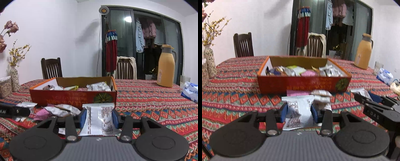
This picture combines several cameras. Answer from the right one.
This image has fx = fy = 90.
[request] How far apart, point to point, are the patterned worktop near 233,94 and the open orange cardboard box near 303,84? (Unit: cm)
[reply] approx. 25.3 cm
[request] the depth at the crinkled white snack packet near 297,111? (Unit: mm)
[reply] approx. 131 mm
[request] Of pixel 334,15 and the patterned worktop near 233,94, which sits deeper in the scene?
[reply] pixel 334,15
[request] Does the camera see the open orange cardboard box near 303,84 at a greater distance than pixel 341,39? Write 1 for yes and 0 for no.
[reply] 0
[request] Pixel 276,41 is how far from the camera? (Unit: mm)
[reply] approx. 1779 mm
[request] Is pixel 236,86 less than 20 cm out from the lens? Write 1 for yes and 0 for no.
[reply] 0
